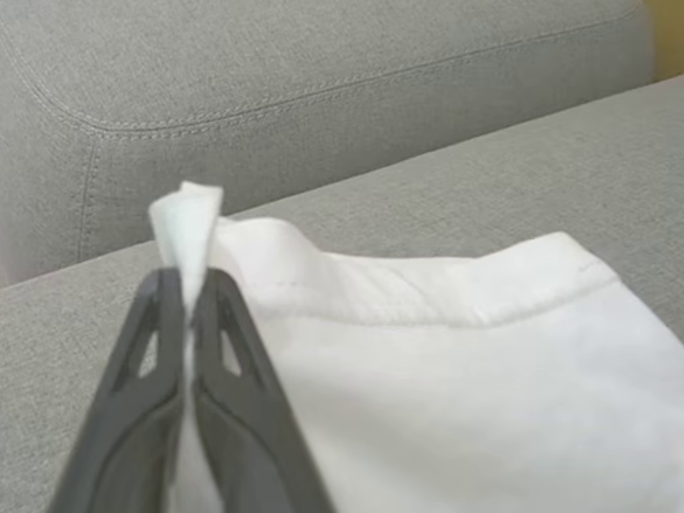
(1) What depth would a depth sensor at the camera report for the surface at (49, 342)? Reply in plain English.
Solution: Maybe 0.228 metres.
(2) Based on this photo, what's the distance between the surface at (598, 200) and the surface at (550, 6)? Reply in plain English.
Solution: My estimate is 0.286 metres.
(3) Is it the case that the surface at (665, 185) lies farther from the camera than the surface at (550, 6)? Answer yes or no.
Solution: No.
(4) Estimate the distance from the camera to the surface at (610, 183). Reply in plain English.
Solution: Close to 0.347 metres.
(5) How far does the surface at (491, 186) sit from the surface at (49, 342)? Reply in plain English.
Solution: About 0.216 metres apart.
